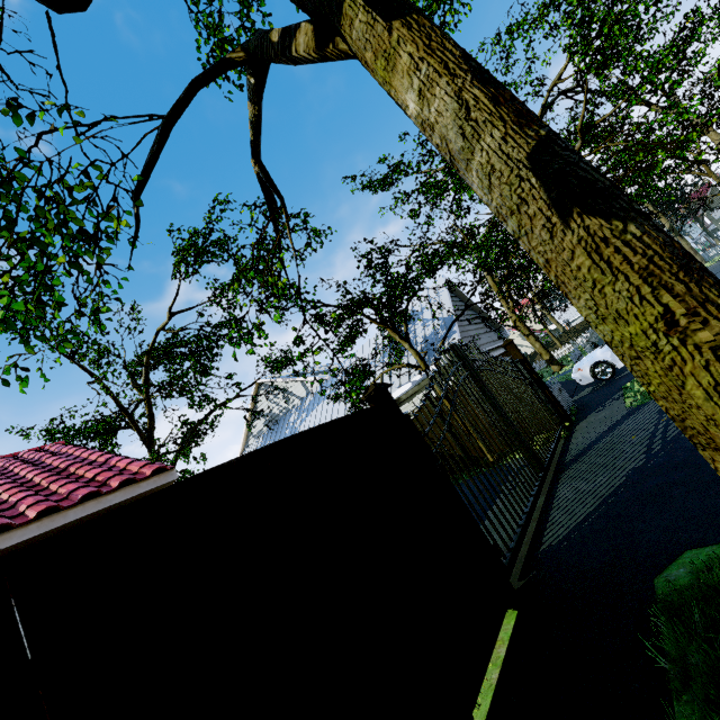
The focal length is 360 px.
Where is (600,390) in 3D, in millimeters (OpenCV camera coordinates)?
(7308, 941, 10953)

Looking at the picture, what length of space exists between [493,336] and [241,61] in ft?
47.7

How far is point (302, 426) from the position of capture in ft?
62.0

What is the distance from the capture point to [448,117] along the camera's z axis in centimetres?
211

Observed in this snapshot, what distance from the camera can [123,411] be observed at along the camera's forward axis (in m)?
17.5

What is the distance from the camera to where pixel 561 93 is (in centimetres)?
1769

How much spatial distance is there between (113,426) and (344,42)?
2227cm

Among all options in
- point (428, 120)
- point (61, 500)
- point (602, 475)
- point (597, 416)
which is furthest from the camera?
point (597, 416)

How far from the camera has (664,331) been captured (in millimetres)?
1650

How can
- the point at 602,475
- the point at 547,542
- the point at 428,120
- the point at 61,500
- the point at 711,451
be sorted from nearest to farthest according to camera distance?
the point at 711,451
the point at 428,120
the point at 547,542
the point at 602,475
the point at 61,500

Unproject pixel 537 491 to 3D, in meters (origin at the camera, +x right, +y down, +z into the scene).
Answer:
(2.81, 2.08, 5.71)

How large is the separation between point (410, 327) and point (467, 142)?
43.4 feet

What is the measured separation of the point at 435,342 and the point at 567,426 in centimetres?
519

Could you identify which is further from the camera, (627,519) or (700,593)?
(627,519)

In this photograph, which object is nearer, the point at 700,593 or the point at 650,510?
the point at 700,593

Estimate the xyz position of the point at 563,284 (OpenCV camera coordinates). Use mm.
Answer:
(1107, -414, 1962)

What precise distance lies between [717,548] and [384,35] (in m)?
4.48

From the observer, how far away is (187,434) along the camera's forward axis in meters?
18.7

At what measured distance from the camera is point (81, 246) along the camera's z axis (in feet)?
12.8

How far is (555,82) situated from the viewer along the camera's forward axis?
15.3 metres

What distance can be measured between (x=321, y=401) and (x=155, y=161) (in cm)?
1528

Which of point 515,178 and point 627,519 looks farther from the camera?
point 627,519

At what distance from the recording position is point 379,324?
11.4 meters
